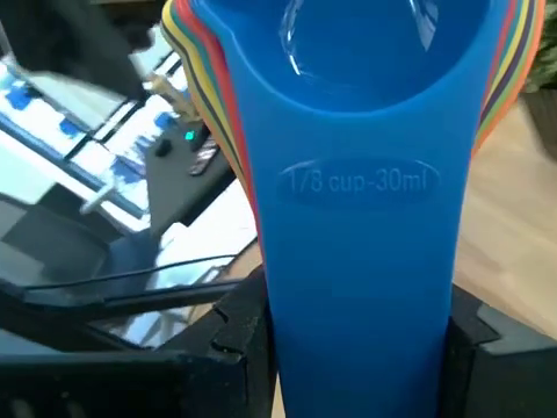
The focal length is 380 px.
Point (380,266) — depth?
Roughly 7.1 cm.
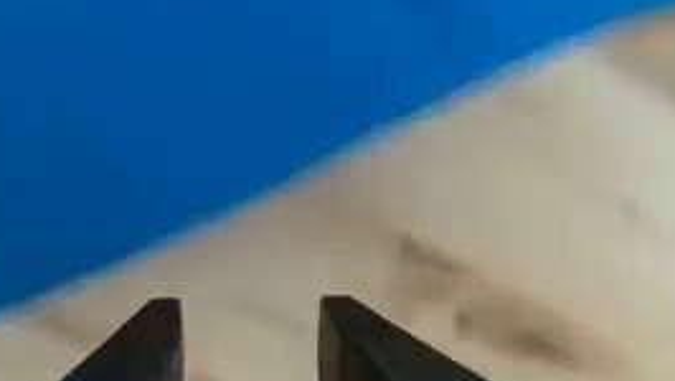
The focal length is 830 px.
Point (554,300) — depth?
Roughly 17.4 cm.
